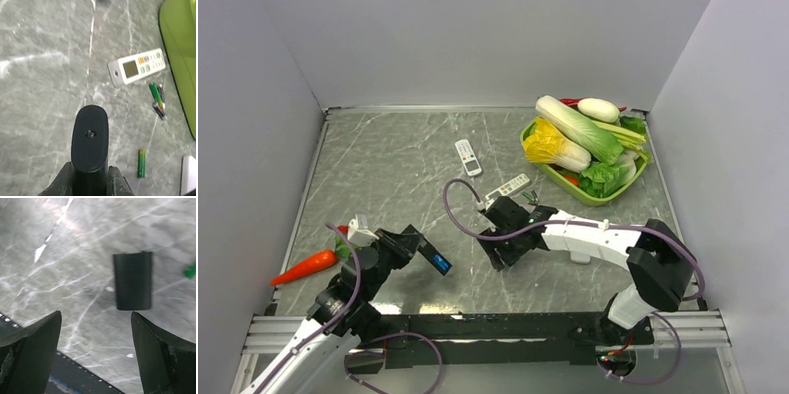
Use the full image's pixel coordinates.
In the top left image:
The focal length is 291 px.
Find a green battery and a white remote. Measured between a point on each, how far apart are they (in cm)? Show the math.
Green battery: pixel (143, 163), depth ~ 43.0 cm
White remote: pixel (137, 67), depth ~ 42.5 cm
Gap across the image ~ 14.2 cm
Depth gap = 43.0 - 42.5 = 0.5 cm
Total distance = sqrt(gap across the image**2 + depth gap**2) = sqrt(14.2**2 + 0.5**2) = 14.2 cm
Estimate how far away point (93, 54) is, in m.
0.37
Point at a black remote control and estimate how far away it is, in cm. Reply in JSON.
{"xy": [90, 142], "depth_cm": 11.2}
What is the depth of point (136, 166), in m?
0.43
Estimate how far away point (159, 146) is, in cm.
49.4
